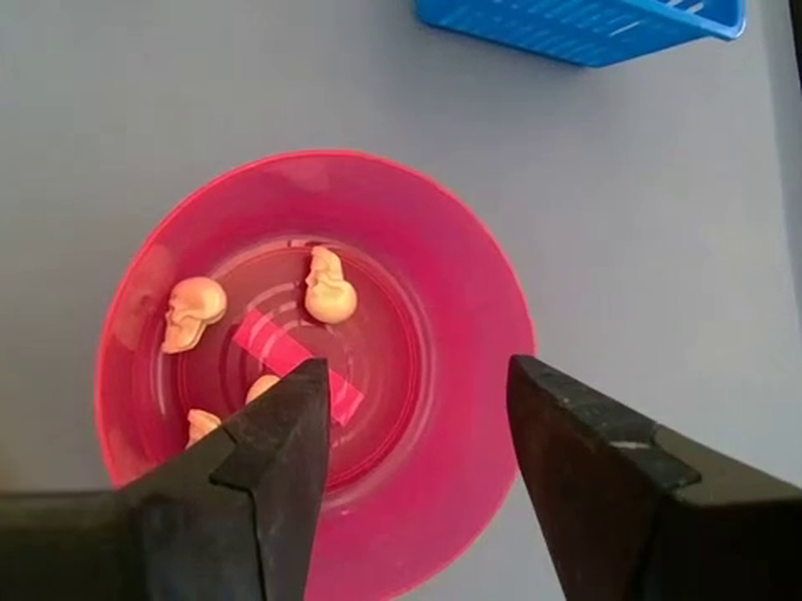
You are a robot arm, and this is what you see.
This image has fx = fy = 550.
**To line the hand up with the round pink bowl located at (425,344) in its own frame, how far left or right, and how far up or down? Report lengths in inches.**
right by 0.3 inches, down by 1.0 inches

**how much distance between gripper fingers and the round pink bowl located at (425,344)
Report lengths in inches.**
3.3 inches

